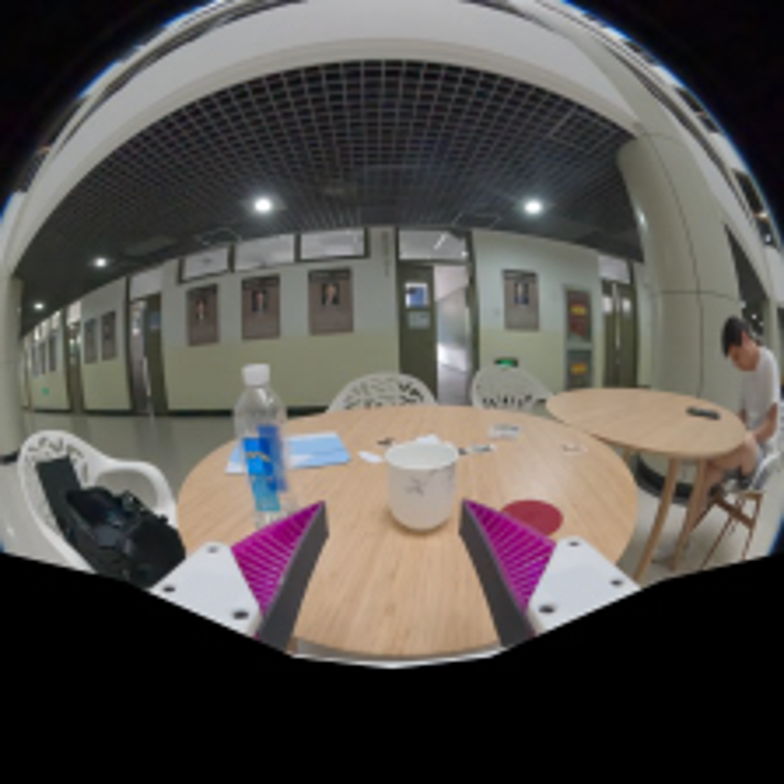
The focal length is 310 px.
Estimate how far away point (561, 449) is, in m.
0.614
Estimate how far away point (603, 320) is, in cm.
493.7
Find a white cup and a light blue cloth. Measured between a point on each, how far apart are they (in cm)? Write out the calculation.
White cup: pixel (421, 484), depth ≈ 34.9 cm
Light blue cloth: pixel (320, 449), depth ≈ 69.1 cm
Difference across the image ≈ 20.4 cm
Depth difference = 69.1 - 34.9 = 34.2 cm
Total distance = √(difference across the image² + depth difference²) = √(20.4² + 34.2²) = 39.8 cm
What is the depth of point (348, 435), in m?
0.803
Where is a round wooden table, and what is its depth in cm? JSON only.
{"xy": [369, 582], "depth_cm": 28.0}
